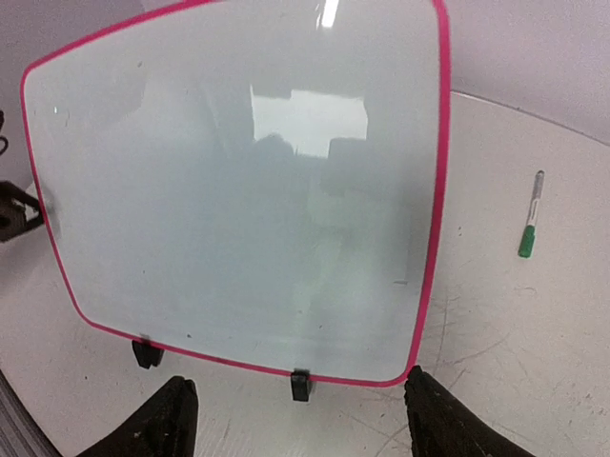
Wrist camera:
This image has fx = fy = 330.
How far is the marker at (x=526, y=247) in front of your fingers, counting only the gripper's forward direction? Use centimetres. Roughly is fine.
Roughly 20cm
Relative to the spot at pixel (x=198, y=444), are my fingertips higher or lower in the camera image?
Higher
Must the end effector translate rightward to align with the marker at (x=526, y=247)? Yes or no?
Yes
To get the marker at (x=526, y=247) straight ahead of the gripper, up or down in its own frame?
Down
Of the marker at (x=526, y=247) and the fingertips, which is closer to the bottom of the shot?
The fingertips
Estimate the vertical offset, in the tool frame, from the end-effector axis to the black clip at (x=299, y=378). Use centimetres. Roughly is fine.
Down 14cm
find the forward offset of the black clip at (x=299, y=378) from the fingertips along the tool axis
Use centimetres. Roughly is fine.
Roughly 11cm
